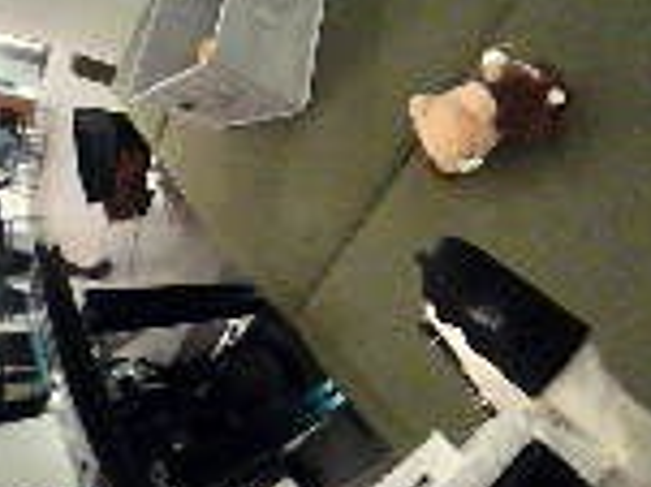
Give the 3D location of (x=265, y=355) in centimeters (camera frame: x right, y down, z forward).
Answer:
(-11.9, 22.2, 61.7)

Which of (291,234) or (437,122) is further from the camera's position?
(291,234)

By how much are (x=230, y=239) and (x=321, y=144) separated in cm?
22.6

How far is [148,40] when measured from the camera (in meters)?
0.447

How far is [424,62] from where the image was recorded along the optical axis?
365 millimetres

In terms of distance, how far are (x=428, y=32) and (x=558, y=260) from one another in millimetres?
310

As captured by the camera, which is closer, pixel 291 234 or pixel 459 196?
pixel 459 196

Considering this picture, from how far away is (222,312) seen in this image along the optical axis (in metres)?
0.539

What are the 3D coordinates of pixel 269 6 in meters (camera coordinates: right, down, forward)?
(-0.069, -0.304, 0.359)

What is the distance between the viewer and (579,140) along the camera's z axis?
0.270 metres

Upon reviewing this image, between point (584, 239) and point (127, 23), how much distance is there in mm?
1488

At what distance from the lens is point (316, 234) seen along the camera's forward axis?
0.445 meters

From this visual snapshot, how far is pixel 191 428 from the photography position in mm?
632

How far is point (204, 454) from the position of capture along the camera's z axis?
29.6 centimetres

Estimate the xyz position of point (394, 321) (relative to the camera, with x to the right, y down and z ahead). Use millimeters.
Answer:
(82, 92, 377)

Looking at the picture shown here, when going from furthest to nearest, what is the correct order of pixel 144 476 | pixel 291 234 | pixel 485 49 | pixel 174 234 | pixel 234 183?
pixel 174 234
pixel 234 183
pixel 291 234
pixel 485 49
pixel 144 476

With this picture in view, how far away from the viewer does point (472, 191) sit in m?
0.333

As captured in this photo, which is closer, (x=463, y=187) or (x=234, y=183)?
(x=463, y=187)

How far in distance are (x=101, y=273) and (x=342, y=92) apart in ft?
7.443

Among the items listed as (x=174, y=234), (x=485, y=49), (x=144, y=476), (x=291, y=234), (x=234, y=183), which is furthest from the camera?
(x=174, y=234)

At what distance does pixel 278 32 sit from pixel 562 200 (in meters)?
0.388

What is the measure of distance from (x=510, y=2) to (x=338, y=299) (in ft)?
1.436

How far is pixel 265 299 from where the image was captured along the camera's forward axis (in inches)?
24.38
